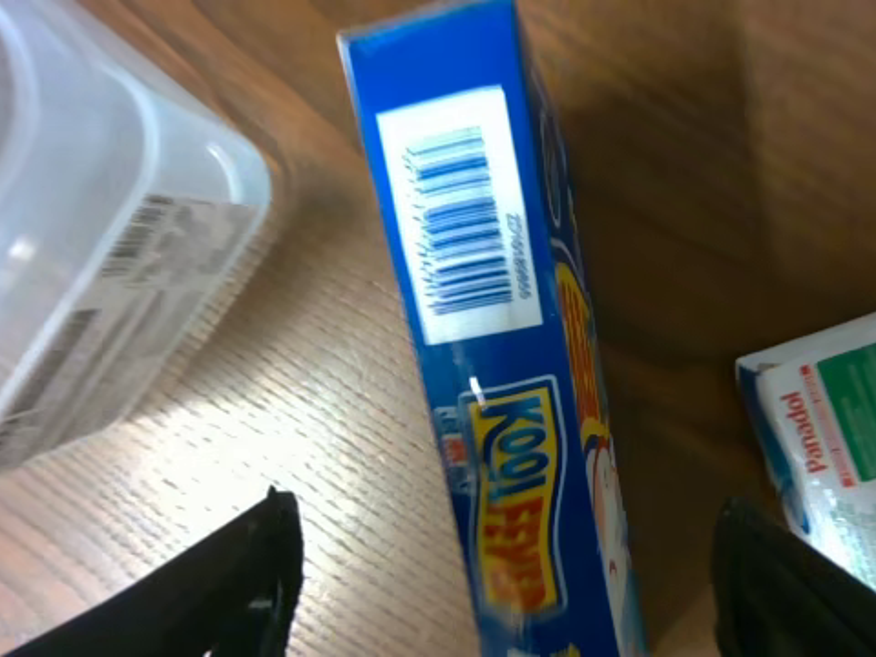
Operator: Looking at this frame, how far are the fingertips from the blue Kool Fever box at (x=495, y=329) in centimetres? Roughly is fine. Format: JSON
Robot: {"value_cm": 4}
